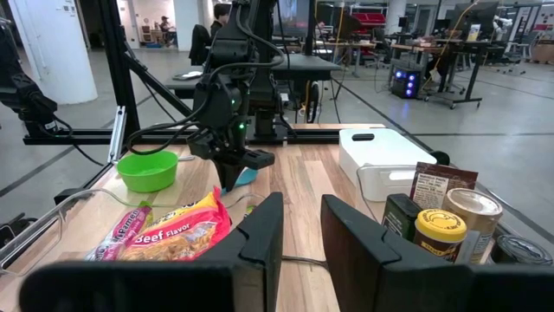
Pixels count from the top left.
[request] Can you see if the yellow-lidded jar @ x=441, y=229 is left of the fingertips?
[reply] no
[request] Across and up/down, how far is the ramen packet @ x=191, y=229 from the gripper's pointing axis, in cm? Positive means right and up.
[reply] (-9.5, -10.8)
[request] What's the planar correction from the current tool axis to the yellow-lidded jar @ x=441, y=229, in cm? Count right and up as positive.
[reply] (16.5, -12.0)
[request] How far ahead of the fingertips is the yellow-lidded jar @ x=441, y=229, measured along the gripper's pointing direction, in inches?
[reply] 6.2
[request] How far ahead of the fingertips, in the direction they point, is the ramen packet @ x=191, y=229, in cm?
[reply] 13.9
